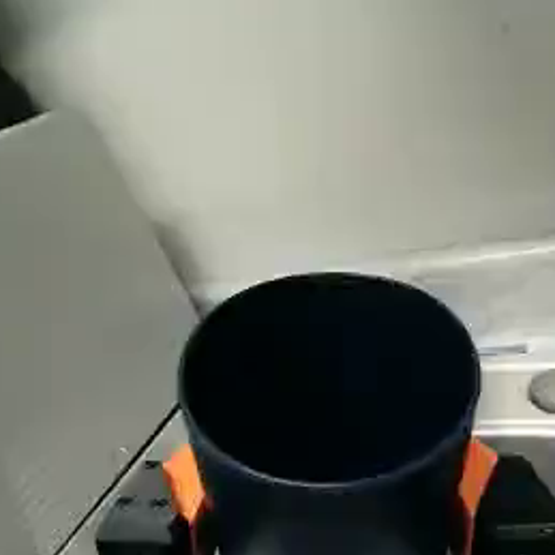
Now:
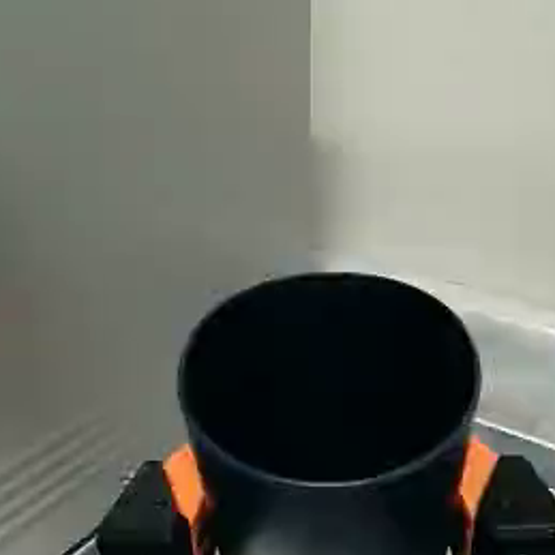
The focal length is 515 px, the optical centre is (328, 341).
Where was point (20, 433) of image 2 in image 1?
[47, 434]
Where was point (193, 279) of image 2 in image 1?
[109, 329]
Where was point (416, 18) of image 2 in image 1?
[182, 130]
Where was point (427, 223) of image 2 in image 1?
[249, 240]
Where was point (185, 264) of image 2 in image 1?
[100, 323]
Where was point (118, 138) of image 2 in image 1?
[37, 276]
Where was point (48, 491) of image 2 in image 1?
[74, 462]
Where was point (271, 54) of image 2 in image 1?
[102, 194]
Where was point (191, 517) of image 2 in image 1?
on the gripper
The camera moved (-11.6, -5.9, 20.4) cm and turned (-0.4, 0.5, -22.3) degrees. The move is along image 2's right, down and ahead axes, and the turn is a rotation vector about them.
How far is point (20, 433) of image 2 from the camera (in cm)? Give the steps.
Same point in image 1: (47, 434)
Lens distortion: small
Corrected for the turn = (47, 434) rotated by (0.4, -0.5, 22.3) degrees = (28, 316)
Shift in y = 316 − 433 = -117 px
Pixels from centre = 316 − 341 = -25 px
Depth = (focal length × move down − pixels from centre × move ahead) ÷ shift = (515 × (-5.9) − (-25) × 20.4) ÷ (-117) = (-3038.5 − (-510)) ÷ (-117) = -2528.5 ÷ (-117) = 21.6 cm
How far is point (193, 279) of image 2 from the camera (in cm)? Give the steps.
Same point in image 1: (109, 329)
Lens distortion: small
Corrected for the turn = (109, 329) rotated by (0.4, -0.5, 22.3) degrees = (125, 242)
Shift in x = 125 − 193 = -68 px
Pixels from centre = 125 − 328 = -203 px
Depth = (focal length × move right − pixels from centre × move ahead) ÷ shift = (515 × (-11.6) − (-203) × 20.4) ÷ (-68) = (-5974 − (-4141.2)) ÷ (-68) = -1832.8 ÷ (-68) = 27.0 cm
